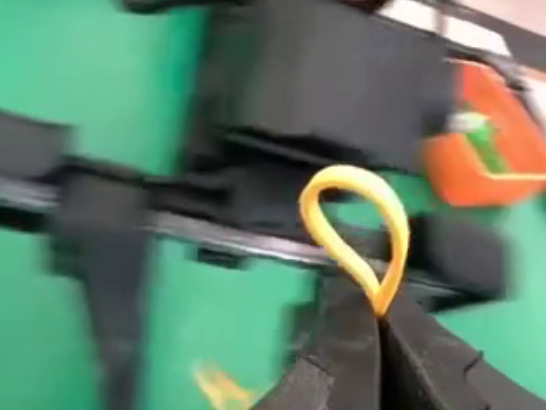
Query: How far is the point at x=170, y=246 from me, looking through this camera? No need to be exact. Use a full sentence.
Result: Measured from the camera, the point at x=170, y=246 is 36 centimeters away.
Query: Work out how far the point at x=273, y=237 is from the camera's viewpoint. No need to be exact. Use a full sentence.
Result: From the lens, the point at x=273, y=237 is about 19 centimeters away.
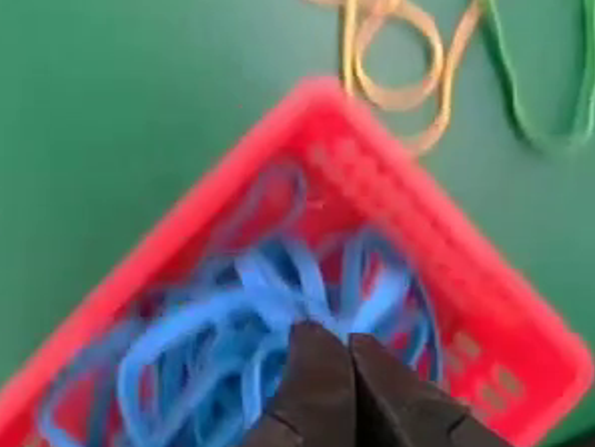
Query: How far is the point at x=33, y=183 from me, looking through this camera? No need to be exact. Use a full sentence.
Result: Measured from the camera, the point at x=33, y=183 is 20 centimeters away.
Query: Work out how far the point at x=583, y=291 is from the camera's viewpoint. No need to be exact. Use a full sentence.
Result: From the lens, the point at x=583, y=291 is about 23 centimeters away.
